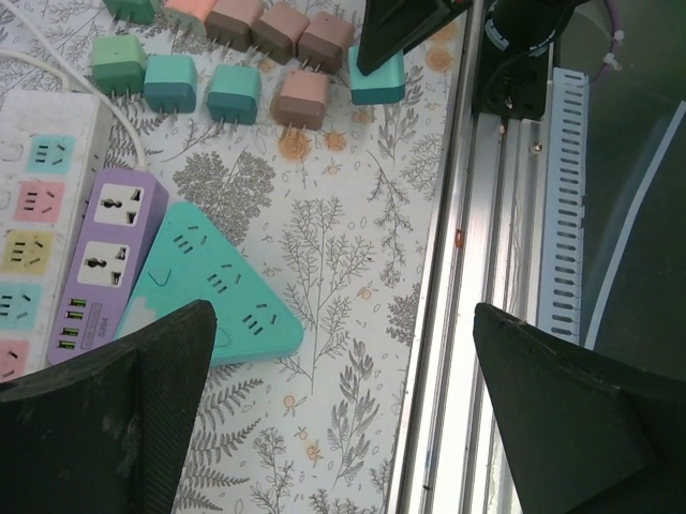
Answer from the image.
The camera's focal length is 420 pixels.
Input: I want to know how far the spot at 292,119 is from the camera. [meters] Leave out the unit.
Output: 0.384
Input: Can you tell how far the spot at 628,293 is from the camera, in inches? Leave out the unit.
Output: 14.7
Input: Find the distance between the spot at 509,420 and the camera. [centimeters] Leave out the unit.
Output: 11.4
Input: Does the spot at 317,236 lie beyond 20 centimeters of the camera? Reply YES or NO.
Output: YES.
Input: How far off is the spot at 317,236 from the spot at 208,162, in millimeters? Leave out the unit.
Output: 122
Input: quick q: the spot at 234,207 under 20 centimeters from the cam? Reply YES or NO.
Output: NO.
